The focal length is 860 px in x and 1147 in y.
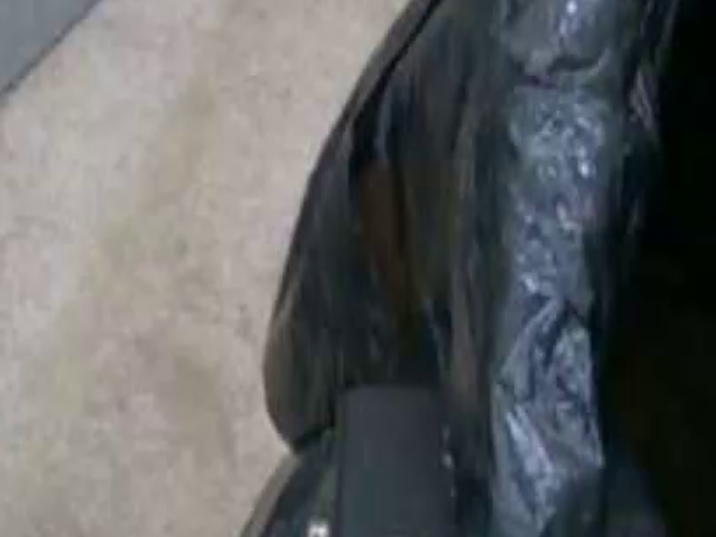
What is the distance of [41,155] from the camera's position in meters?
0.654

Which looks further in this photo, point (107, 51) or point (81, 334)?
point (107, 51)

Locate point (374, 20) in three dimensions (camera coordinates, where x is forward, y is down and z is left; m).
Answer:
(0.811, -0.169, -0.017)

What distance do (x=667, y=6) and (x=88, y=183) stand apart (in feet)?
1.915

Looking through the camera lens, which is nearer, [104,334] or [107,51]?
[104,334]

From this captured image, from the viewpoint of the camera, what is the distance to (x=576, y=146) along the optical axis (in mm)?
104

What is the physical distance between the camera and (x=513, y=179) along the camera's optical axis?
4.06 inches

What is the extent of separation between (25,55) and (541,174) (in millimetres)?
651

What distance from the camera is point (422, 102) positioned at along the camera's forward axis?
0.147 m

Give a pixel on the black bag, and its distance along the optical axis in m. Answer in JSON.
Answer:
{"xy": [529, 264], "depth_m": 0.099}

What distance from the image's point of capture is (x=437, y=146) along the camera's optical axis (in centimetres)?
13.7

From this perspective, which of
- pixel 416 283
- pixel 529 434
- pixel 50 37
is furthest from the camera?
pixel 50 37

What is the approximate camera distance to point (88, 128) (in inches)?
26.75

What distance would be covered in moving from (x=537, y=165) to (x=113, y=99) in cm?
64.2

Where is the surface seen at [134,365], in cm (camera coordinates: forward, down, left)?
(56.5, 4.9, 14.4)

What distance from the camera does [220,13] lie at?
784 mm

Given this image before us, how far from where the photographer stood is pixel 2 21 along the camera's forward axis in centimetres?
64.2

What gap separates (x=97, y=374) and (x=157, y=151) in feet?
0.555
